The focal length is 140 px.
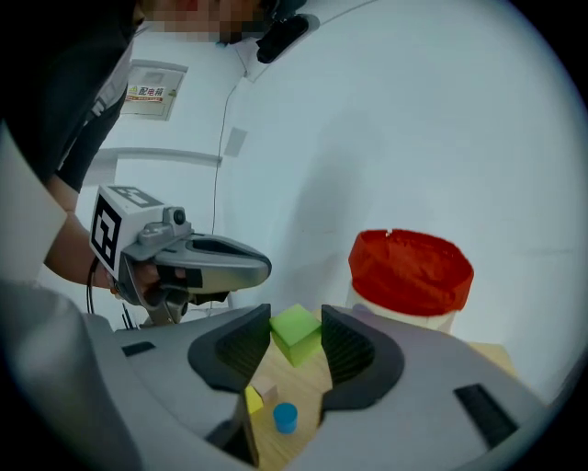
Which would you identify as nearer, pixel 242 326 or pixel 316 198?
pixel 242 326

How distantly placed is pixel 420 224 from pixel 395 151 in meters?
0.204

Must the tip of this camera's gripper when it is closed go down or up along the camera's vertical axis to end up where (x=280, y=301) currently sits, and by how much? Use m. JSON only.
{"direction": "down", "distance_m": 0.264}

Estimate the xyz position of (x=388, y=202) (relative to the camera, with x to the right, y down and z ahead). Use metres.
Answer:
(0.247, -0.087, 0.324)

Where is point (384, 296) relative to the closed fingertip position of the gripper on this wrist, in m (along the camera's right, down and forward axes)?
(0.108, 0.016, 0.027)

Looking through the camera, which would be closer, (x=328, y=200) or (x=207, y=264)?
(x=207, y=264)

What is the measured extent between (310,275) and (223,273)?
44.1 cm

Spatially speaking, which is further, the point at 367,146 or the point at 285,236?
the point at 285,236

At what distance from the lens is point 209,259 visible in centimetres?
10.8

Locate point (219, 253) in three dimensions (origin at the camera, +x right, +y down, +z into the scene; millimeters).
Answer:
(-72, 17, 123)

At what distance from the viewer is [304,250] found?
52.7 centimetres

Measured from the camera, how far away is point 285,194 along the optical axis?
22.72 inches

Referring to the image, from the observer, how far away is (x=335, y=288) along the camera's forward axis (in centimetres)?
44.8

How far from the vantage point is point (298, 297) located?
1.842 feet

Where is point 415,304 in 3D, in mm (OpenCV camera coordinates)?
(125, 71, 109)

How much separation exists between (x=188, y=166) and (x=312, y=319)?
3.485ft

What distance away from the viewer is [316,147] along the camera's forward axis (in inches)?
18.08

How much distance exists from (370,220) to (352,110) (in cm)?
36.8

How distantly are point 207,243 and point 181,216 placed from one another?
1.87 inches

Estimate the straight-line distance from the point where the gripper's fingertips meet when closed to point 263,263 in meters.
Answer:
0.041

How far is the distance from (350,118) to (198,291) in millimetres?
568

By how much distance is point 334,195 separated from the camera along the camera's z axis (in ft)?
1.410

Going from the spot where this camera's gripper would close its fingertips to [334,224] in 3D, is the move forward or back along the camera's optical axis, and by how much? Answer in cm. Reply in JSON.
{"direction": "forward", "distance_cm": 33.1}

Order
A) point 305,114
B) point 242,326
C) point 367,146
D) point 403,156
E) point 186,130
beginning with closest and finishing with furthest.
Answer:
point 242,326, point 403,156, point 367,146, point 305,114, point 186,130

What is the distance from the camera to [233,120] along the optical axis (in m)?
0.783

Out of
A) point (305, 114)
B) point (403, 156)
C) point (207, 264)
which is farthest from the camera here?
point (305, 114)

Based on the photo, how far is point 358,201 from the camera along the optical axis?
1.245 feet
